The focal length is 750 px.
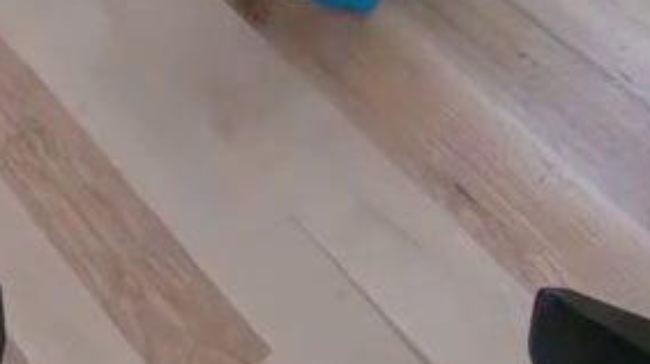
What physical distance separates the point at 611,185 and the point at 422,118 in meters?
0.07

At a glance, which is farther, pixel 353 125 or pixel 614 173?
pixel 353 125

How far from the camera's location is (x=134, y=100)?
1.102ft

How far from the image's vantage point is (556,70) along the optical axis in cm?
30.1

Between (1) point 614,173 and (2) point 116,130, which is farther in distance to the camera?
(2) point 116,130

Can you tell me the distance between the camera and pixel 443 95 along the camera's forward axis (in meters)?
0.31

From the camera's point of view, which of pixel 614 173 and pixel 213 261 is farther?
pixel 213 261

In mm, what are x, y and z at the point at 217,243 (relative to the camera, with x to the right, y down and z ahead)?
(-46, 26, 315)

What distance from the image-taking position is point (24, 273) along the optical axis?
331mm

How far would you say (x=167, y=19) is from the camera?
0.34m

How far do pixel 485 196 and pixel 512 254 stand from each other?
2.4 centimetres

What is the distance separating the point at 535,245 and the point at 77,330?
0.19 metres

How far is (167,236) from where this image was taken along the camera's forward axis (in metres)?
0.32

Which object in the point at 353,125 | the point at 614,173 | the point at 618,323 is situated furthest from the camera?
the point at 353,125

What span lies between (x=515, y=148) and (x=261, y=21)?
0.12m

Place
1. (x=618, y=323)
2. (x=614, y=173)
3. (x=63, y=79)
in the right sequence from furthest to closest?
(x=63, y=79) > (x=614, y=173) > (x=618, y=323)

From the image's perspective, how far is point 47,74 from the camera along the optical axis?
348 mm

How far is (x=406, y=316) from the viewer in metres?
0.29

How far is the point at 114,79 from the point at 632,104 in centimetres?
21.5

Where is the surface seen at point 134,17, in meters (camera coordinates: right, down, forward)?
(-0.090, -0.077, 0.344)

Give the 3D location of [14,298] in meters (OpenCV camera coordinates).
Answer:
(-0.144, 0.054, 0.330)

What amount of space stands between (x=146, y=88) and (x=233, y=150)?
53 millimetres

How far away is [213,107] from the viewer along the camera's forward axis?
0.33m
